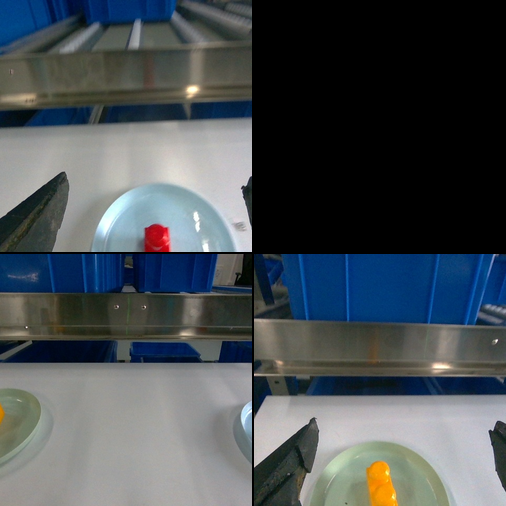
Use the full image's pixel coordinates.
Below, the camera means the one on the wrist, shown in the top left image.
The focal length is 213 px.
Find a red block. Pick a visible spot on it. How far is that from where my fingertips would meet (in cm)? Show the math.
Where the fingertips would meet: at (157, 179), depth ~ 10.1 cm
Red block: at (157, 239), depth ~ 25.2 cm
Ahead = object depth - fingertip depth = 25.2 - 10.1 = 15.1 cm
Right of the fingertips ~ 1.3 cm
Down from the fingertips ~ 10.5 cm
Distance = sqrt(ahead**2 + right**2 + down**2) = sqrt(15.1**2 + 1.3**2 + 10.5**2) = 18.4 cm
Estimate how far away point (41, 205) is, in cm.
7.5
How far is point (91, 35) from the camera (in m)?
0.71
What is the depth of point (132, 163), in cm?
40.7
